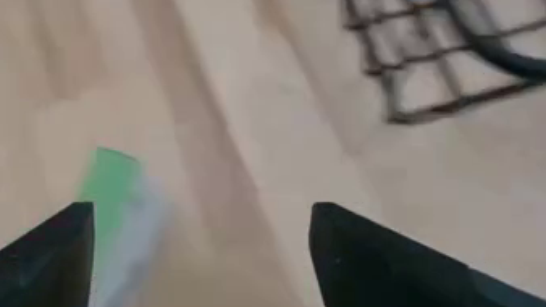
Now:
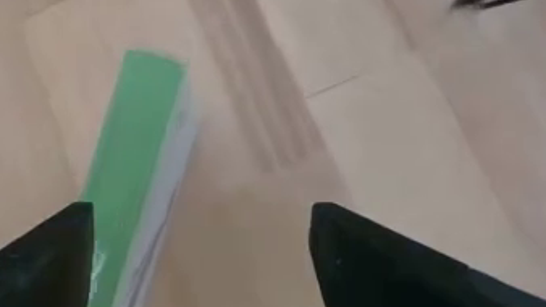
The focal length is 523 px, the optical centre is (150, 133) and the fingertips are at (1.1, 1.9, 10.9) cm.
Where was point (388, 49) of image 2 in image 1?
[330, 153]
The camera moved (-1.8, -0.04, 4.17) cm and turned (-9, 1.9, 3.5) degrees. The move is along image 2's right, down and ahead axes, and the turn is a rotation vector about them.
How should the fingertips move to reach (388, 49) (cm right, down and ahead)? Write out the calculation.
In image 1: (330, 153)
Lens distortion: small
Without the rotation = (330, 153) rotated by (9, -1.9, -3.5) degrees = (311, 60)
Parallax in x = 311 - 388 = -77 px
Pixels from centre = 311 - 150 = 161 px
Depth = (focal length * move right - pixels from centre * move ahead) / parallax = (523 * (-1.8) - 161 * 4.17) / (-77) = (-941.4 - 671.37) / (-77) = -1612.77 / (-77) = 20.9 cm
Right of the camera = (x - centre x) * depth / focal length = (388 - 150) * 20.9 / 523 = 9.5 cm
Down from the camera = (y - centre y) * depth / focal length = (49 - 133) * 20.9 / 523 = -3.4 cm
Offset = (right, down, depth) - fingertips = (9.5, -3.4, 20.9) - (1.1, 1.9, 10.9) = (8.4, -5.3, 10.0) cm
Between the fingers? no
